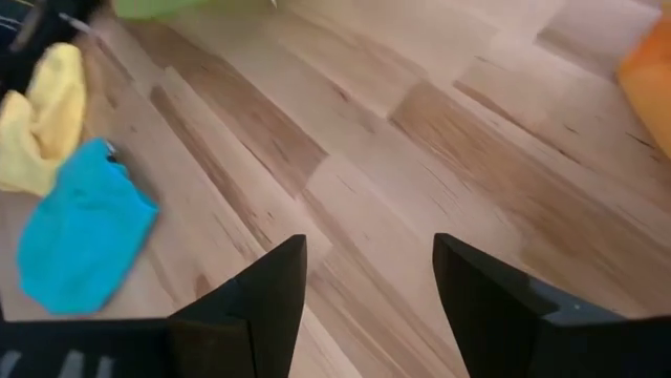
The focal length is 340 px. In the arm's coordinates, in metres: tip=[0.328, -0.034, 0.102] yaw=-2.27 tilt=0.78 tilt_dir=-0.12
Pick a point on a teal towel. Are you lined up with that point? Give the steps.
Teal towel: pixel (94, 216)
Spot straight below the gripper: (446, 266)
Gap right in the picture ≈ -0.316 m
Gap up in the picture ≈ 0.049 m
Picture right, in the arm's axes = (cos(yaw), sin(yaw)) = (cos(-2.27), sin(-2.27)) = (-0.644, -0.765)
Picture up, in the arm's axes = (-sin(yaw), cos(yaw)) = (0.765, -0.644)
Move = gap right × picture right + gap up × picture up = -0.316 × (-0.644, -0.765) + 0.049 × (0.765, -0.644) = (0.241, 0.210) m
New position = tip + move = (0.328, -0.034) + (0.241, 0.210) = (0.569, 0.176) m
Length of the move = √(0.241² + 0.210²) = 0.320 m
Lined up (within 0.02 m)? 0.320 ≥ 0.02, so no
